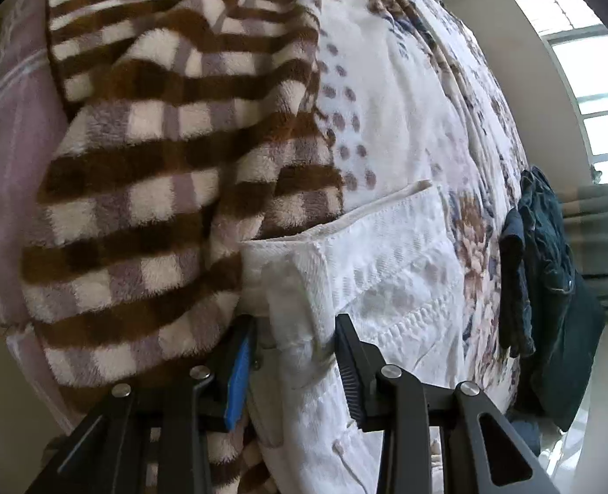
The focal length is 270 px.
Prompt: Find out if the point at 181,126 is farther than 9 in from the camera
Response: No.

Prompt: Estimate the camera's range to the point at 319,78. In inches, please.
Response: 6.0 in.

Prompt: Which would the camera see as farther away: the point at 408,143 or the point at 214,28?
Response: The point at 408,143.

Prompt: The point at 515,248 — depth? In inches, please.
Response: 14.6 in.

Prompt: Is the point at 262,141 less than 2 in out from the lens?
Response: No.

